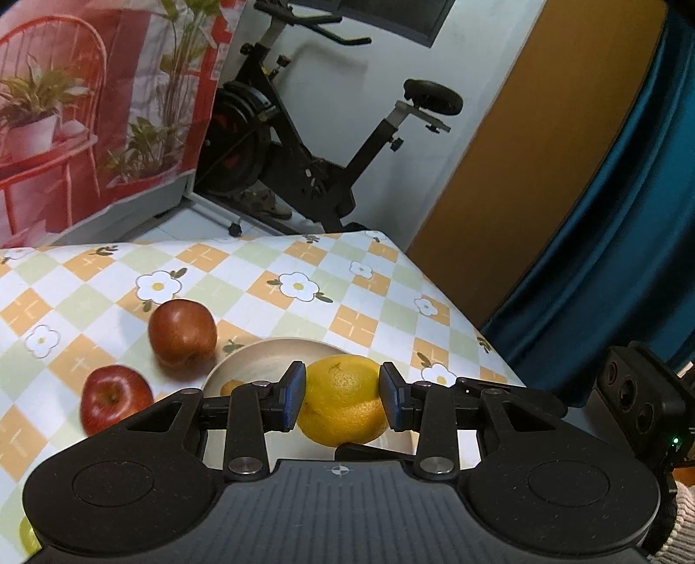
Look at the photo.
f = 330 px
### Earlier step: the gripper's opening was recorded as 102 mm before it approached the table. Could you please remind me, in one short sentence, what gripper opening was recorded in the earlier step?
The recorded gripper opening was 102 mm.

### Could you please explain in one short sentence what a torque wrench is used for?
A torque wrench is used to tighten a bolt or nut to a specific torque.

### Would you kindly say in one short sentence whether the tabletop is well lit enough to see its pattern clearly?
Yes, the tabletop is well lit and its pattern is clearly visible.

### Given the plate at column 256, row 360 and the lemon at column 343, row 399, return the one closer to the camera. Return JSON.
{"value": "lemon"}

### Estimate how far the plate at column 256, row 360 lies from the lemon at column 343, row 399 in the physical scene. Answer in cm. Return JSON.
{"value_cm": 16.2}

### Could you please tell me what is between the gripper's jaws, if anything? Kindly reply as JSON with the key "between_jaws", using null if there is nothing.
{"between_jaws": "round yellow fruit"}

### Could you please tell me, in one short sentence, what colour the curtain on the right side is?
The curtain is teal blue.

